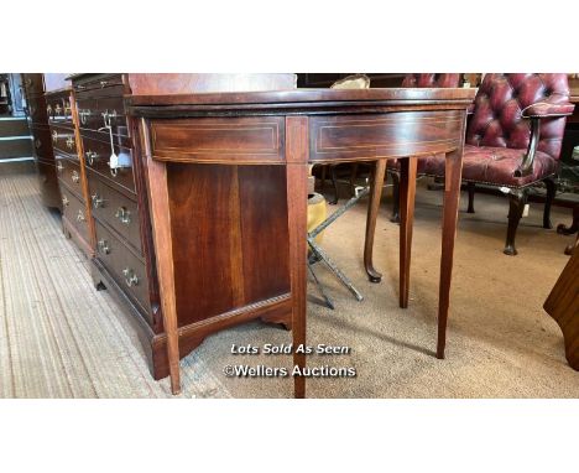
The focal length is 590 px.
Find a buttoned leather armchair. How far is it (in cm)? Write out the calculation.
Position in the image: (514, 140)
Edges: (504, 251), (536, 73)
Size in the image = √((536 - 504)² + (251 - 73)²) = 181 px
True size ≈ 87.9 cm
Depth = focal length × true size / size in the image = 590 × 87.9 / 181 = 286.5 cm
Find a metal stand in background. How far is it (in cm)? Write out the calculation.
Position in the image: (325, 256)
Edges: (325, 303), (356, 187)
Size in the image = √((356 - 325)² + (303 - 187)²) = 120 px
True size ≈ 45.8 cm
Depth = focal length × true size / size in the image = 590 × 45.8 / 120 = 225.2 cm
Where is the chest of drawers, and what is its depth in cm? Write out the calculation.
Position in the image: (128, 188)
Edges: (125, 74), (155, 377)
Size in the image = √((155 - 125)² + (377 - 74)²) = 304 px
True size ≈ 95.5 cm
Depth = focal length × true size / size in the image = 590 × 95.5 / 304 = 185.3 cm
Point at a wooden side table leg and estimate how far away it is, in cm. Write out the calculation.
Position in the image: (298, 230)
Edges: (296, 117), (298, 396)
Size in the image = √((298 - 296)² + (396 - 117)²) = 279 px
True size ≈ 63.9 cm
Depth = focal length × true size / size in the image = 590 × 63.9 / 279 = 135.1 cm
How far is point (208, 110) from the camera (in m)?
1.35
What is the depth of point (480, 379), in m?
1.72
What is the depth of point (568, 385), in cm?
168.7
